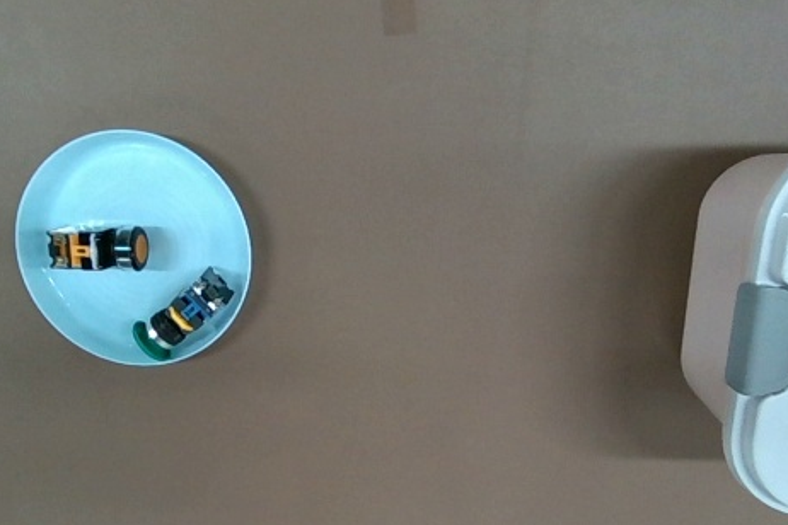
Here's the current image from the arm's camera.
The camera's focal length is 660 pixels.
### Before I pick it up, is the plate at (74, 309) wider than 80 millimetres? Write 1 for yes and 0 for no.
1

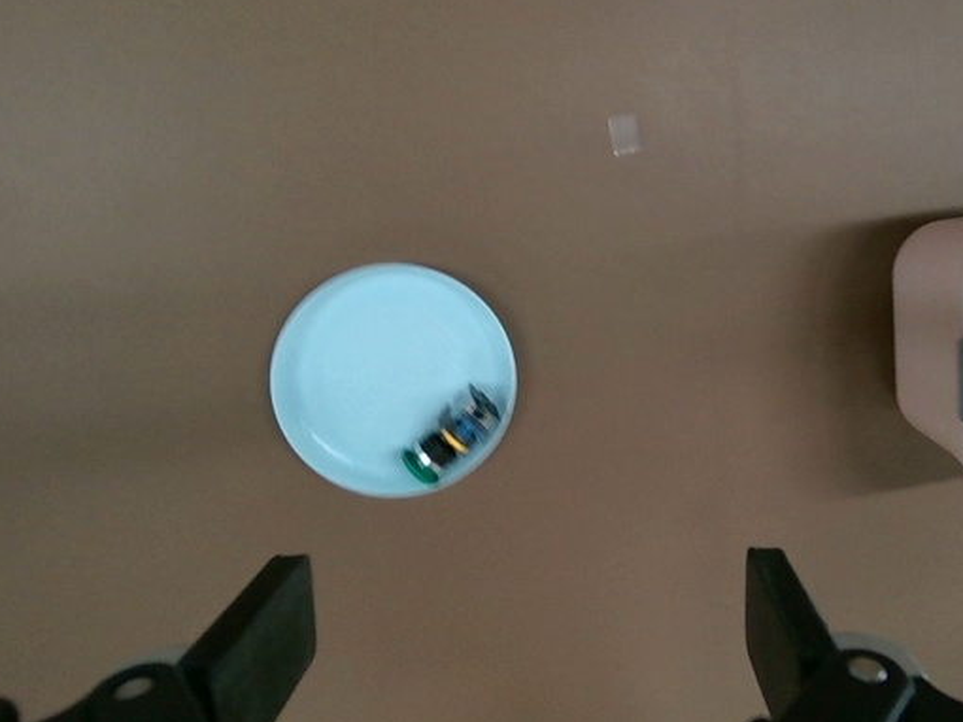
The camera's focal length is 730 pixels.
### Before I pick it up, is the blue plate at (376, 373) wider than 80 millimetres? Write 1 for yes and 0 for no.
1

